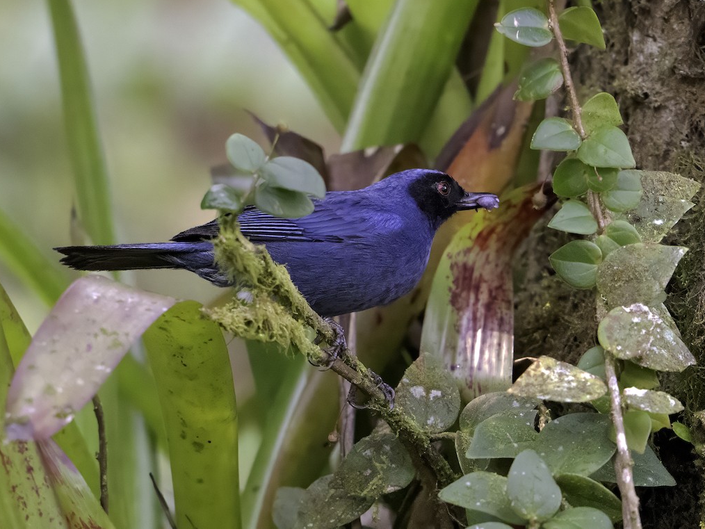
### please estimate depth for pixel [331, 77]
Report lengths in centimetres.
41.5 centimetres

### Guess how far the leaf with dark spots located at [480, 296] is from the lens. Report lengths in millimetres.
328 millimetres

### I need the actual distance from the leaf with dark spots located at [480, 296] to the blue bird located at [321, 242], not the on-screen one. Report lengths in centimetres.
6.8 centimetres

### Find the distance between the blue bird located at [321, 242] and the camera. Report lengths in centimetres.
37.3 centimetres

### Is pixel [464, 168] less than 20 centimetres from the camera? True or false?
false

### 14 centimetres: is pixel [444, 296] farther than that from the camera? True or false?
true

